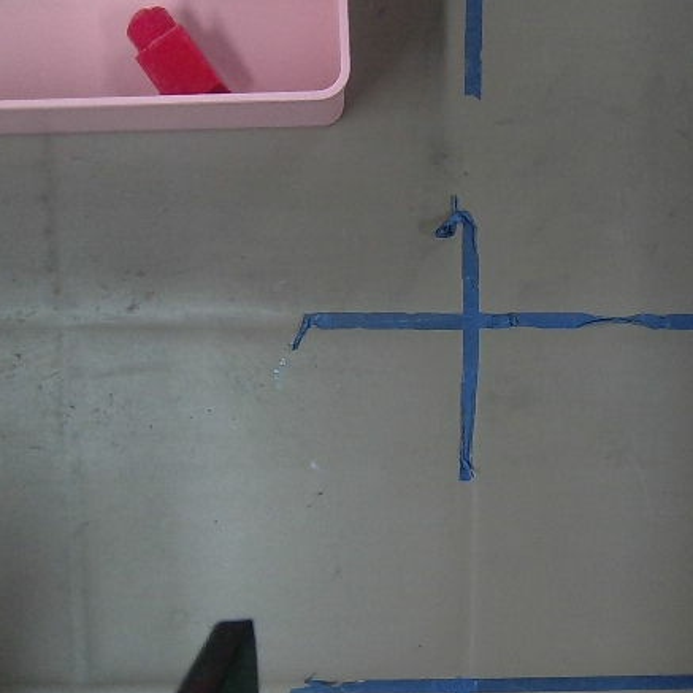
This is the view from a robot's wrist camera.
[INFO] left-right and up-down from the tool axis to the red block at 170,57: 5.9 in left, 7.8 in up.
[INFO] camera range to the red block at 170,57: 15.9 in.
